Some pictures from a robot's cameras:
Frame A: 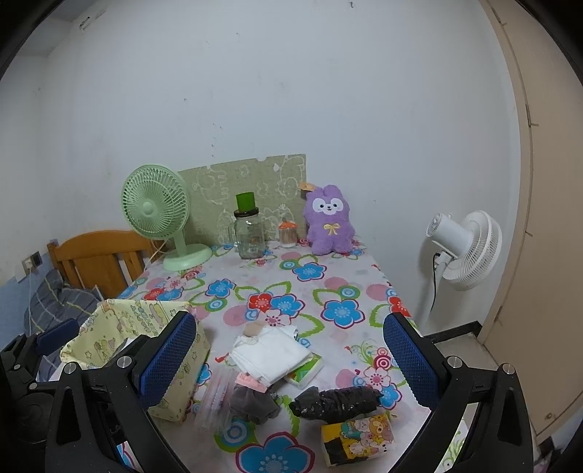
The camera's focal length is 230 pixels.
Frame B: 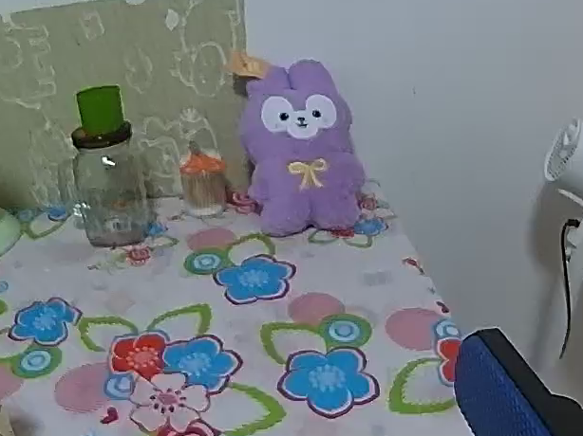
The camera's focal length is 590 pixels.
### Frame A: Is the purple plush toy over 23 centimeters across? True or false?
false

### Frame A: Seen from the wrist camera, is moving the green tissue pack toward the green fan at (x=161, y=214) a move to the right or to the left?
left

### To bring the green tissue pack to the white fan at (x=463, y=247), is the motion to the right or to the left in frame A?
right

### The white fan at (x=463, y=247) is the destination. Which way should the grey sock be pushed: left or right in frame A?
right

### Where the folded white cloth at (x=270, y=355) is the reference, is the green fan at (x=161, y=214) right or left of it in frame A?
left

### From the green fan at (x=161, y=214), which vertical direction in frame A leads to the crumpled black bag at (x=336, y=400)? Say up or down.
down

